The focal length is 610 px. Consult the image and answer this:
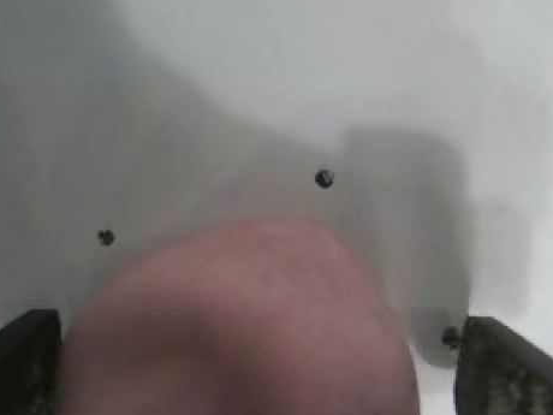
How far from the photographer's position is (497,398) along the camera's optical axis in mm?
106

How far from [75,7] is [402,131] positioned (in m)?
0.074

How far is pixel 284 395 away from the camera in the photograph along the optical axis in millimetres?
109

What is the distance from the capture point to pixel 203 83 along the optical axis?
0.429 feet

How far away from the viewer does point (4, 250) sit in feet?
0.460

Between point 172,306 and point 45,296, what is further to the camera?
point 45,296

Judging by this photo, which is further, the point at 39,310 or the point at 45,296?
the point at 45,296

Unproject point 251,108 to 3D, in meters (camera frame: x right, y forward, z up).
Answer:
(-0.005, 0.132, 0.021)

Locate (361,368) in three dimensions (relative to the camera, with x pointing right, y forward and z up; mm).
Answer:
(15, 113, -29)

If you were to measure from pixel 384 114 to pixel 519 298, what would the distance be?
0.052 metres

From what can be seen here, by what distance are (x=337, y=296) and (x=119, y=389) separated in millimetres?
44

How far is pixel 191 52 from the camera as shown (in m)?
0.129

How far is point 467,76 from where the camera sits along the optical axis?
13.0cm

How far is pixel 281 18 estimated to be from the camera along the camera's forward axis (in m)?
0.128

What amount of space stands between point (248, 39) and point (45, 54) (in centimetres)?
4.3

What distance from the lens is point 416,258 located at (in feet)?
0.459

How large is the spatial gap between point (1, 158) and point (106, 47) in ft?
0.112

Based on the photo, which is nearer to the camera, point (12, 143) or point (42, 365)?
point (42, 365)

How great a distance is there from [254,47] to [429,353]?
0.262 feet

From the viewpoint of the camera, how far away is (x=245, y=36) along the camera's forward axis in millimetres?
128

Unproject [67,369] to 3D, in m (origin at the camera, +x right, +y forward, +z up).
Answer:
(-0.039, 0.117, -0.031)
